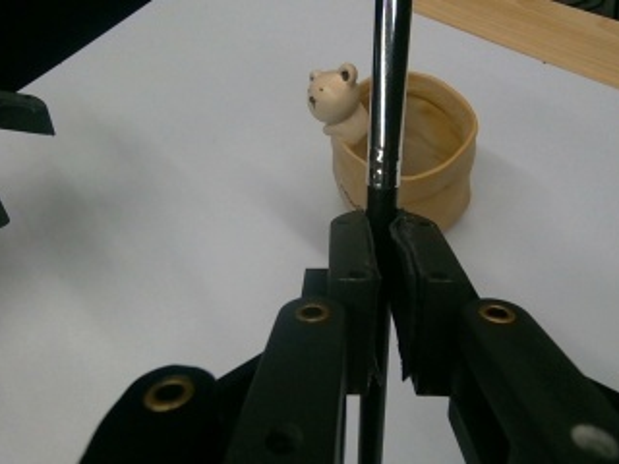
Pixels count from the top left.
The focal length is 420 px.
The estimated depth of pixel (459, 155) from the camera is 190 millimetres.
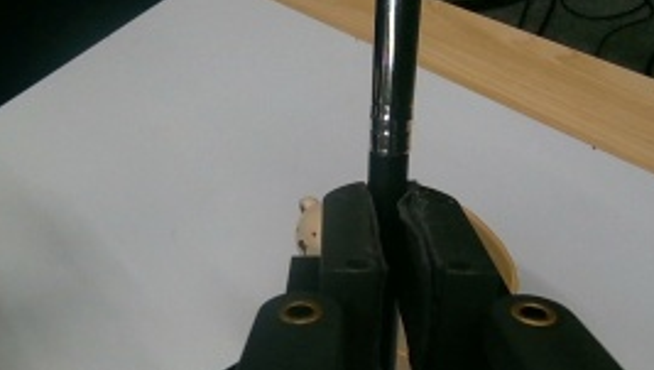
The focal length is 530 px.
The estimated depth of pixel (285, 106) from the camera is 397 millimetres.
